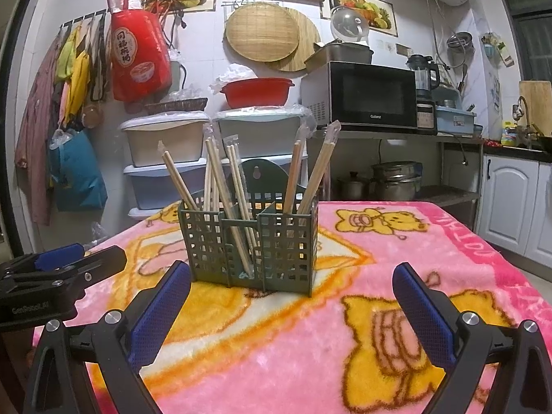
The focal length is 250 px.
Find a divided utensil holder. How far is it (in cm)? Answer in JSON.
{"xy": [283, 257], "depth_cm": 28.7}
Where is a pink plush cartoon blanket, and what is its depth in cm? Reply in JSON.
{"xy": [326, 373], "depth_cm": 17.1}
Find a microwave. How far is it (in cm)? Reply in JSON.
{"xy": [365, 96], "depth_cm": 90.6}
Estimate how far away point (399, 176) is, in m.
1.063
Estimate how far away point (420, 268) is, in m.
0.303
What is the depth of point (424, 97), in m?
1.070
